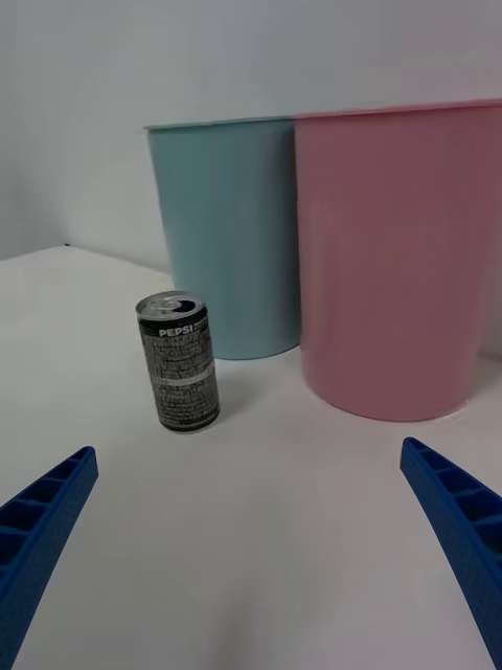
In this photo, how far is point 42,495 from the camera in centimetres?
11.9

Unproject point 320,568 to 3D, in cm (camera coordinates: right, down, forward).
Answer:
(4.0, 12.6, 22.2)

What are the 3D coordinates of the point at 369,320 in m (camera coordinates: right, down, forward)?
(0.086, -0.012, 0.289)

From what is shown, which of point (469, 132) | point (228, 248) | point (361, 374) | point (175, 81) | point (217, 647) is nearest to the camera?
point (217, 647)

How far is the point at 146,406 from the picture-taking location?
36.4 cm

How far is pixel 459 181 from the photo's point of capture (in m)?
0.232

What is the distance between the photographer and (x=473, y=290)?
0.273m

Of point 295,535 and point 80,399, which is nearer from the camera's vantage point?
point 295,535

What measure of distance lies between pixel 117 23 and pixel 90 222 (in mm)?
349

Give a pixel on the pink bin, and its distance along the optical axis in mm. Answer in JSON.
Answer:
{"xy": [402, 252], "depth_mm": 257}

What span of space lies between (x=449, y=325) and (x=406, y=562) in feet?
0.501

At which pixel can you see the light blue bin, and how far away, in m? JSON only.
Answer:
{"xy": [224, 236], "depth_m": 0.365}

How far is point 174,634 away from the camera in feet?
0.649

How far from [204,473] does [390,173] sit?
0.748 feet

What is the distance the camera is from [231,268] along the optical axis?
0.380m

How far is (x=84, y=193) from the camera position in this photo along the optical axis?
2.549 ft

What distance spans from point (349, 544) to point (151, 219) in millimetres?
579

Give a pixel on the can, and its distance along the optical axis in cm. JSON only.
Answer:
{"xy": [178, 363], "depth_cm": 29.9}

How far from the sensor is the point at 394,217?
248mm

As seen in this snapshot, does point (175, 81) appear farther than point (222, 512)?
Yes
